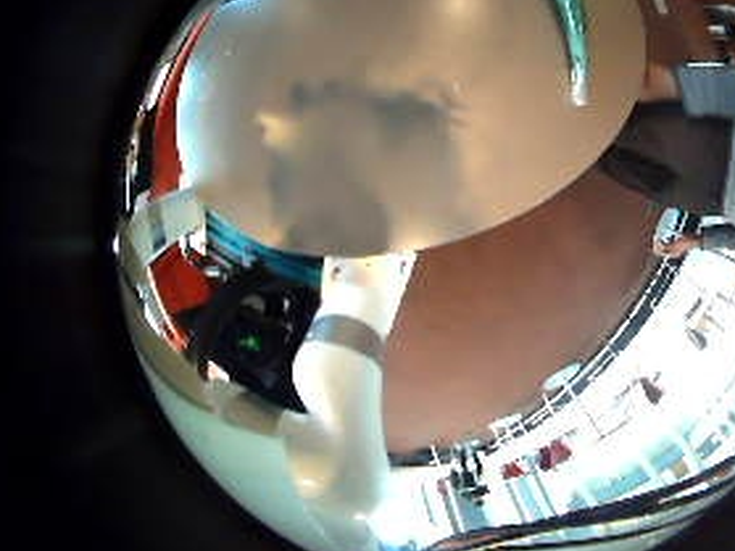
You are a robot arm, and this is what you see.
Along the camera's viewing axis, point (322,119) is 179 mm out.
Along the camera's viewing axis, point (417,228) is 212 mm out.
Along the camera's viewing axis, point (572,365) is 1259 mm out.
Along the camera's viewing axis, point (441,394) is 1291 mm out.
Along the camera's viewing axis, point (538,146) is 121 mm out.
